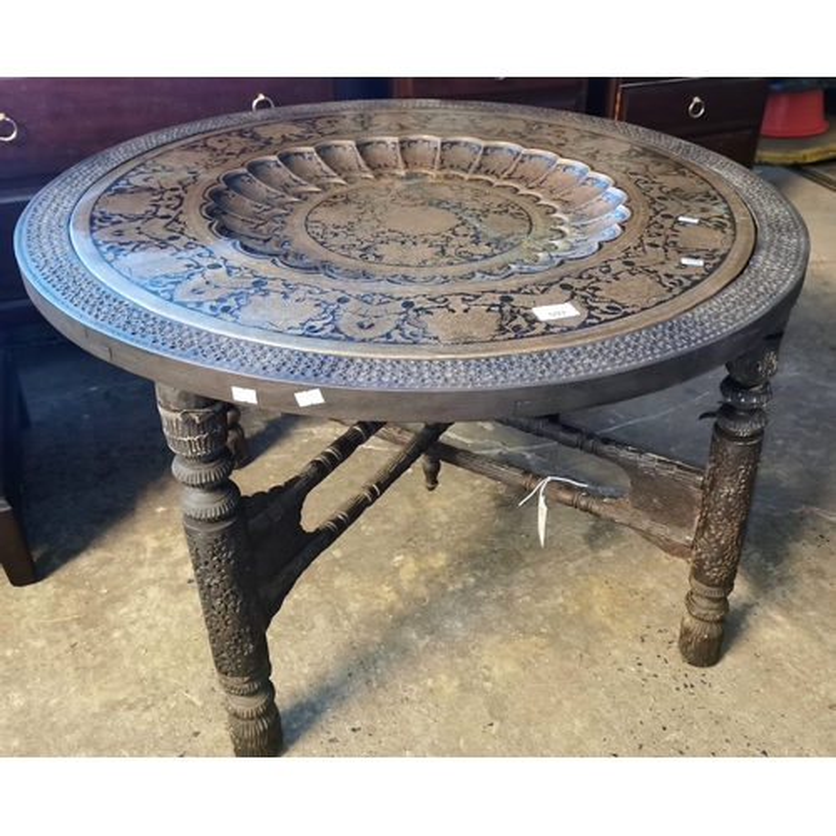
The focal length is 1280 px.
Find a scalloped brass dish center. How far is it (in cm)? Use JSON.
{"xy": [415, 209], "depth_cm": 140.0}
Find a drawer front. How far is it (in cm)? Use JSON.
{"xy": [497, 91], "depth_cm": 201.3}
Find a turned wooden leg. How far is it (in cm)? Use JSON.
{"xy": [221, 565], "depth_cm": 120.6}
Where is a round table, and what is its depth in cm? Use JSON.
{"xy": [417, 315], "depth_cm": 114.3}
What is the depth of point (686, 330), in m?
1.12
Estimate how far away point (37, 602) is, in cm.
150.8
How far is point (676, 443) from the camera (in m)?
1.77
